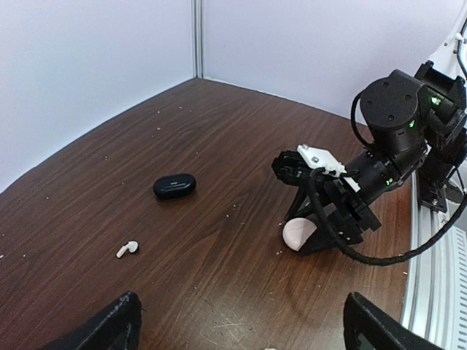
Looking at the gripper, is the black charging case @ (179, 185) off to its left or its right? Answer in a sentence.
It's left for the black charging case.
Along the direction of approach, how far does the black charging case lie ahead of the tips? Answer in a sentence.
It's 26.3 cm.
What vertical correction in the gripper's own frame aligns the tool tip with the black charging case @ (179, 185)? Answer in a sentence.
It's 6.6 cm down.
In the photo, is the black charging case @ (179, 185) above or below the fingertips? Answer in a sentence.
In the photo, the black charging case @ (179, 185) is above the fingertips.
